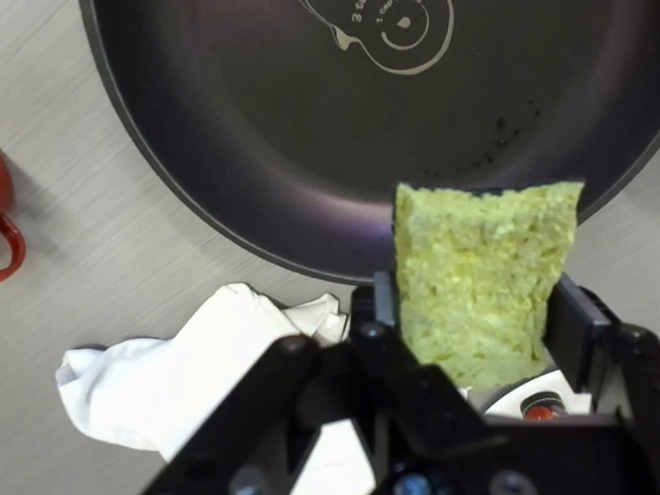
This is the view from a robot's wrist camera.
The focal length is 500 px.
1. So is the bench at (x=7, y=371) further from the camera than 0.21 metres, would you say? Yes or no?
Yes.
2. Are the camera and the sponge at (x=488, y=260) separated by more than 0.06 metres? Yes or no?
Yes.
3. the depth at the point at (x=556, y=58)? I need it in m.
About 0.300 metres.
